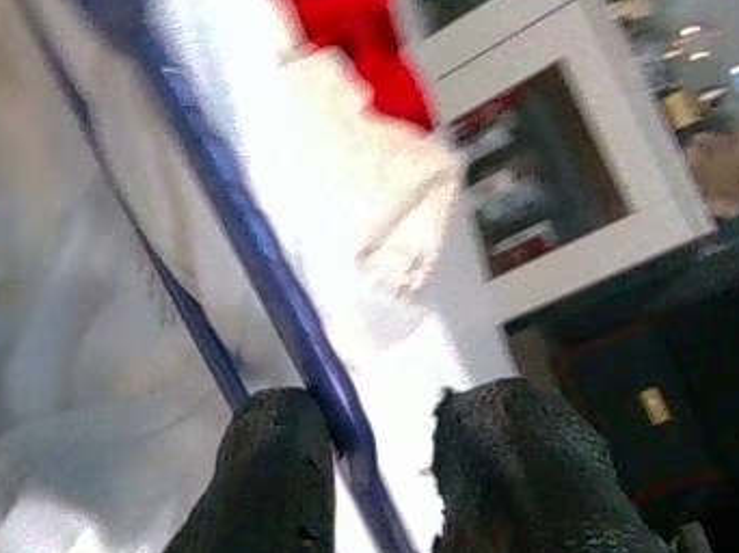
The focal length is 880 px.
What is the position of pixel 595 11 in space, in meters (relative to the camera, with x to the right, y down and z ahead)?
(0.311, -0.365, 1.247)

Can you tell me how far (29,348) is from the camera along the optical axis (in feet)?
0.714

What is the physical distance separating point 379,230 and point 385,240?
23 millimetres

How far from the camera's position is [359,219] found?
44.4 centimetres

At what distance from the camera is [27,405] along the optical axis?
21.1 cm

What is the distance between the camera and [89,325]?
22.9 cm

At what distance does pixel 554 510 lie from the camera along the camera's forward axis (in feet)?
0.230

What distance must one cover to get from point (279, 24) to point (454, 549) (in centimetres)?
44.1

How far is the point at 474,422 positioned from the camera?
0.289 ft

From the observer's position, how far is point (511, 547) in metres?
0.069

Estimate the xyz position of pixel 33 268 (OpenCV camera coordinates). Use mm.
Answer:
(-88, -2, 223)

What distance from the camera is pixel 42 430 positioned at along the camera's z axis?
0.688ft

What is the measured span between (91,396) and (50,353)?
0.050 ft

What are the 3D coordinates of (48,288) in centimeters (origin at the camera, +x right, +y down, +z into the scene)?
(-8.4, 0.3, 22.5)

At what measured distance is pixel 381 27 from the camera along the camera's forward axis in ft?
2.369

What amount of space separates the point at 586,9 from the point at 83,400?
1168 millimetres
